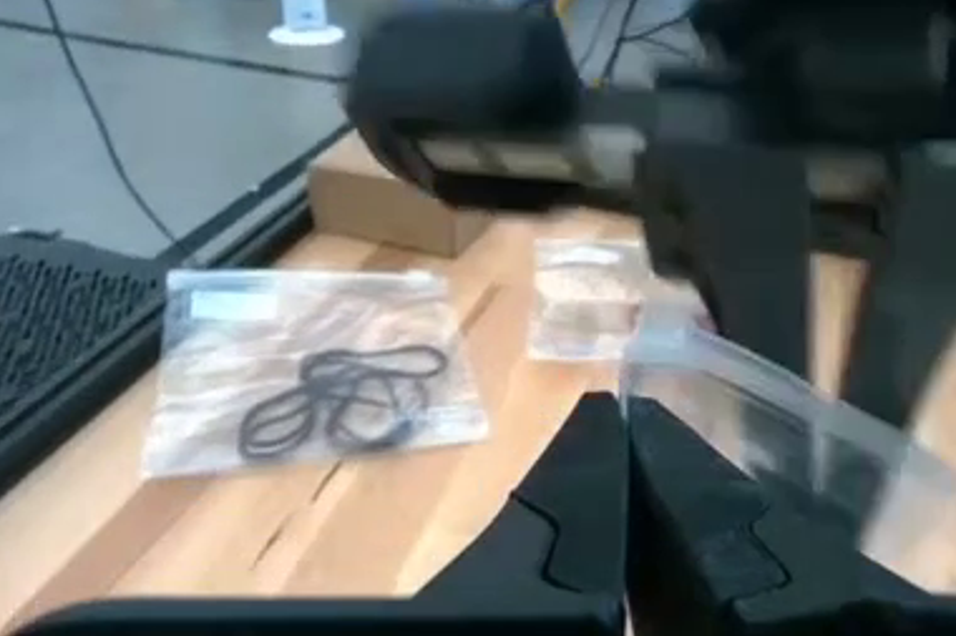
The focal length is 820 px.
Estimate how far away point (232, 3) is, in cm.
390.0
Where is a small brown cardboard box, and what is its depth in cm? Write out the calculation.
Position in the image: (373, 209)
Opposite edges: (313, 168), (453, 252)
Apparent span = √((453 - 313)² + (252 - 168)²) = 163 px
Physical span ≈ 11.1 cm
Distance = focal length · physical span / apparent span = 820 · 11.1 / 163 = 55.8 cm
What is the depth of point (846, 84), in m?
0.142
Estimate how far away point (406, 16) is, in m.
0.157
